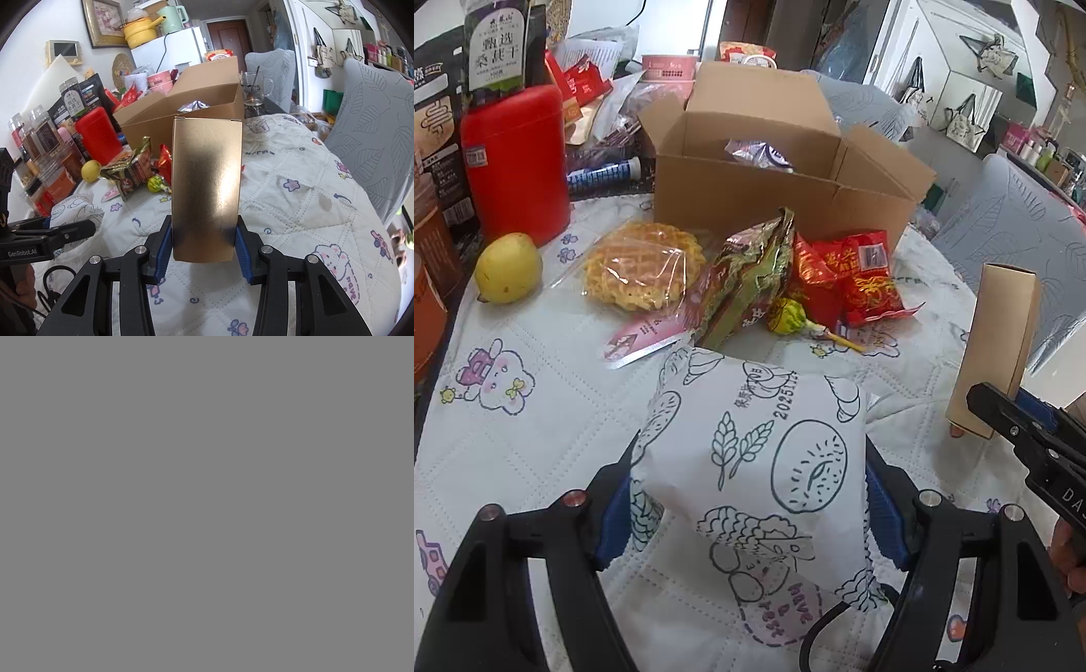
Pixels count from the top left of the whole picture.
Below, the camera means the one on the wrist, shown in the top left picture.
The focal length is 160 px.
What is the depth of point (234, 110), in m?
0.222
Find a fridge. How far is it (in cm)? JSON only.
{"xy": [168, 52], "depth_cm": 80.5}
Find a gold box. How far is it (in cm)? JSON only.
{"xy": [207, 186], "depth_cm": 9.8}
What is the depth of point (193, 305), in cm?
11.0
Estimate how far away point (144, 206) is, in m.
0.221
